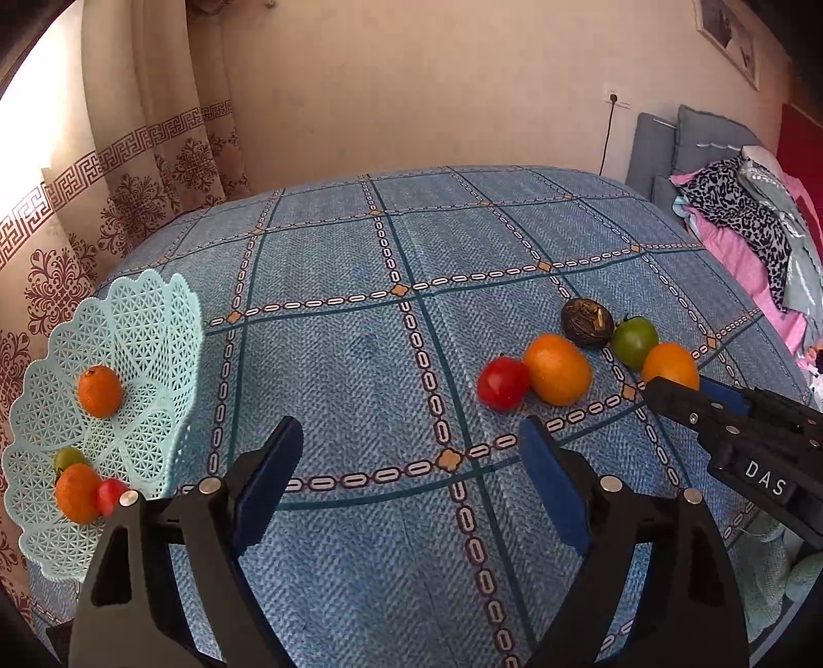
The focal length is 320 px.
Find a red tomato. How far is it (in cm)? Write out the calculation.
Pixel: (504, 379)
Opposite edges: (490, 407), (516, 359)
Size in pixels = √((516 - 490)² + (407 - 359)²) = 55 px
Physical size ≈ 2.8 cm
Depth = focal length · physical size / size in pixels = 320 · 2.8 / 55 = 16.3 cm
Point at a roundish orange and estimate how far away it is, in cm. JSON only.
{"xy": [558, 367], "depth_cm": 15.0}
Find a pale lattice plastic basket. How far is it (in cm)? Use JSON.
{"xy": [144, 330], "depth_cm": 17.8}
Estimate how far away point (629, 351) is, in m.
0.169
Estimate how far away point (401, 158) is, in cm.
101.2
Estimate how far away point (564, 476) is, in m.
0.072
